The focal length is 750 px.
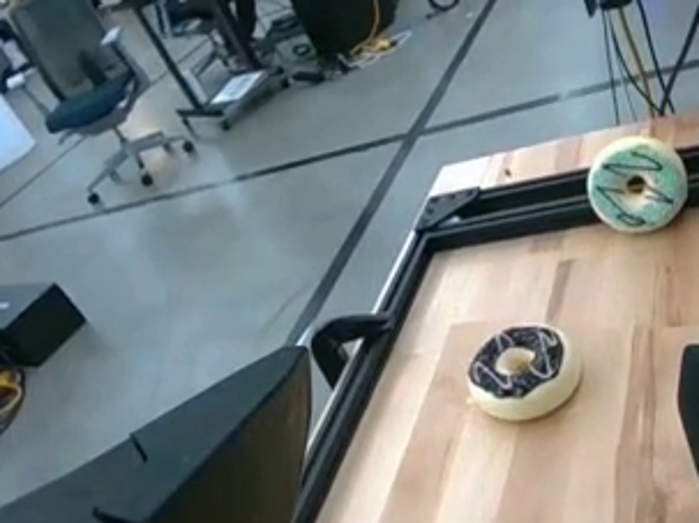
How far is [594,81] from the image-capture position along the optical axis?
3.08m

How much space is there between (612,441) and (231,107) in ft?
14.94

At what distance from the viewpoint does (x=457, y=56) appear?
4077mm

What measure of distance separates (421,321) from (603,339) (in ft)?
0.60

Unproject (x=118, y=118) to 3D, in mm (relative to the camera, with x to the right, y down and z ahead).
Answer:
(-1335, -841, 4522)

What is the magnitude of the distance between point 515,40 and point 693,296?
3621mm

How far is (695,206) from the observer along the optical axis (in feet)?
2.06

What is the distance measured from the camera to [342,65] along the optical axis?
15.823 feet

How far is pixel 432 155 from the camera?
3.22m

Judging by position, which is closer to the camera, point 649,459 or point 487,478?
point 649,459

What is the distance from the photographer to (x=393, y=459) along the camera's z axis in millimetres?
563

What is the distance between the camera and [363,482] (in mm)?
560

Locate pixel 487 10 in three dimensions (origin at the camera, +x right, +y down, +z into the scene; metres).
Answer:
(0.853, -1.539, 4.468)

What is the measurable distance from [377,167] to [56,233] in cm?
223.5

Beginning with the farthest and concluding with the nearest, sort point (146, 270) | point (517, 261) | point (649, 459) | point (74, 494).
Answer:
point (146, 270)
point (517, 261)
point (649, 459)
point (74, 494)

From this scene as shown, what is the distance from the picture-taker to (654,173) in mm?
613

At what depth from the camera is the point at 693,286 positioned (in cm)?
55.4

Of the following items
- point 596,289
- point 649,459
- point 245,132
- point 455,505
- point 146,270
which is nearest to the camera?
point 649,459

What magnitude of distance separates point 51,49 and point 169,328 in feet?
7.78

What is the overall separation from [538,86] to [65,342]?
92.26 inches

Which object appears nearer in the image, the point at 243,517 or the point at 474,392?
the point at 243,517

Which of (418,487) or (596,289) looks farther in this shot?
(596,289)

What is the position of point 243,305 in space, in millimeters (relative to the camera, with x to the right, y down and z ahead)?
(-389, 164, 2882)
